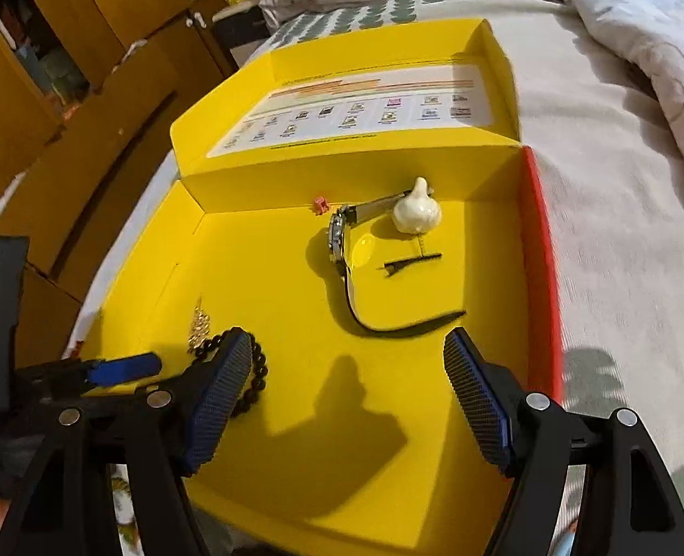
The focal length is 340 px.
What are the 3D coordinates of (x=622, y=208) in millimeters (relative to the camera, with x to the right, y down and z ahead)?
(223, -49, 195)

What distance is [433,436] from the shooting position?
16.6cm

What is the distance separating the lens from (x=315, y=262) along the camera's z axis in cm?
26.0

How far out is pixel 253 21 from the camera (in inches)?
43.25

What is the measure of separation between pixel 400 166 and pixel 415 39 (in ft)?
0.865

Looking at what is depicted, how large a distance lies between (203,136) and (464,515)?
0.406 metres

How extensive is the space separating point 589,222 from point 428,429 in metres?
0.188

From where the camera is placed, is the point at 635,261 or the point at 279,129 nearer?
the point at 635,261

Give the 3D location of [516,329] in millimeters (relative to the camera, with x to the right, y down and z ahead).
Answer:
(104, 33, 183)

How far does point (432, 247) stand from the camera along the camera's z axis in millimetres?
234

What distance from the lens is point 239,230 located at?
31.6 cm

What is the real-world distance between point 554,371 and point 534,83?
0.315 meters

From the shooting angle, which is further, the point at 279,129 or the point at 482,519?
the point at 279,129

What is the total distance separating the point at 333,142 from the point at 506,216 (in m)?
0.150

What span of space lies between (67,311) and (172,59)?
42.11 inches

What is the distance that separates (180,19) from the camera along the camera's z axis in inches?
40.76

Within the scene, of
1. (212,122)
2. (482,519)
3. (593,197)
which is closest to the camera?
(482,519)

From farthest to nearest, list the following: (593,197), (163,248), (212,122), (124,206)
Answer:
(124,206)
(212,122)
(163,248)
(593,197)

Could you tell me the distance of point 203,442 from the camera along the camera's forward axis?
7.3cm

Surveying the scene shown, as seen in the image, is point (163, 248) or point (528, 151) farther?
point (163, 248)

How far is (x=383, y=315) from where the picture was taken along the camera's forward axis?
217mm

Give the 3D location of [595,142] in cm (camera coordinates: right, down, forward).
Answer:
(23.6, -12.0, 22.9)

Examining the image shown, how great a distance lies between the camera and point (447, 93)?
0.273 metres
